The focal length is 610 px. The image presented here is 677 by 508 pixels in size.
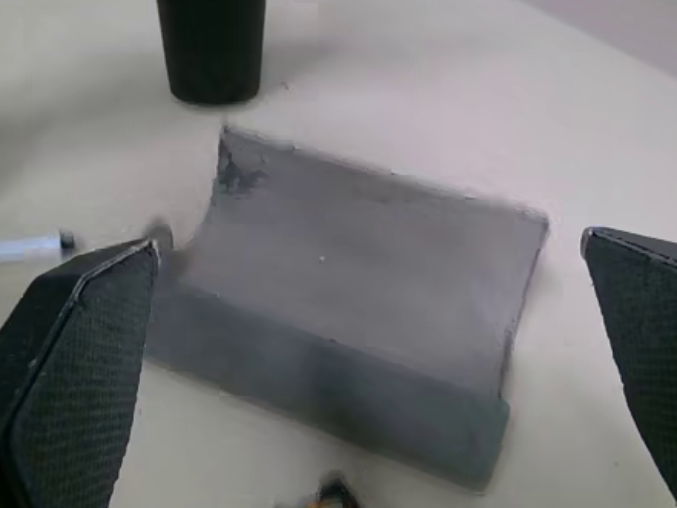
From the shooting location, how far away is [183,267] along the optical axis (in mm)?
261

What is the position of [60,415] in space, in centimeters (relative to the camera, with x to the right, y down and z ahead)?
(-3.0, 1.7, 6.4)

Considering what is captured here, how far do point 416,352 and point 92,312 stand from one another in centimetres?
17.5

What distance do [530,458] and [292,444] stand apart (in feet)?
0.256

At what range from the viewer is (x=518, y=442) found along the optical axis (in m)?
0.208

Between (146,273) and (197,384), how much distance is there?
0.441 feet

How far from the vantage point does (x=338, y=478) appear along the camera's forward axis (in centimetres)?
19.6

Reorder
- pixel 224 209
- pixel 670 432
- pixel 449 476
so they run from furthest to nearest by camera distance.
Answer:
pixel 224 209
pixel 449 476
pixel 670 432

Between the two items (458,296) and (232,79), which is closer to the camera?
(458,296)

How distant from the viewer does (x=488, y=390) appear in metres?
0.223

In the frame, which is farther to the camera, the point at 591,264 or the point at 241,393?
the point at 241,393

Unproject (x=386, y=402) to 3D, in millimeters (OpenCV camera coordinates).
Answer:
(15, 48, 200)

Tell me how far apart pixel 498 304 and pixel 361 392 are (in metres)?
0.083

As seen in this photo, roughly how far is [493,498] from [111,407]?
0.150m

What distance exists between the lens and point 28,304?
0.225ft

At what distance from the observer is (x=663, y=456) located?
0.267 feet

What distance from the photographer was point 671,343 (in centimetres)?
7.9

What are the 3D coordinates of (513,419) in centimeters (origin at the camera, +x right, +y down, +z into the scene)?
(6.0, 5.7, 21.5)

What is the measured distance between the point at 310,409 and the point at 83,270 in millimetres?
144

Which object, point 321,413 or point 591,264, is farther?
point 321,413

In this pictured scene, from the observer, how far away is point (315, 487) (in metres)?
0.193

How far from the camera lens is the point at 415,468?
0.657ft

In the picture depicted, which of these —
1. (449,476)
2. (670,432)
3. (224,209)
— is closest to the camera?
(670,432)
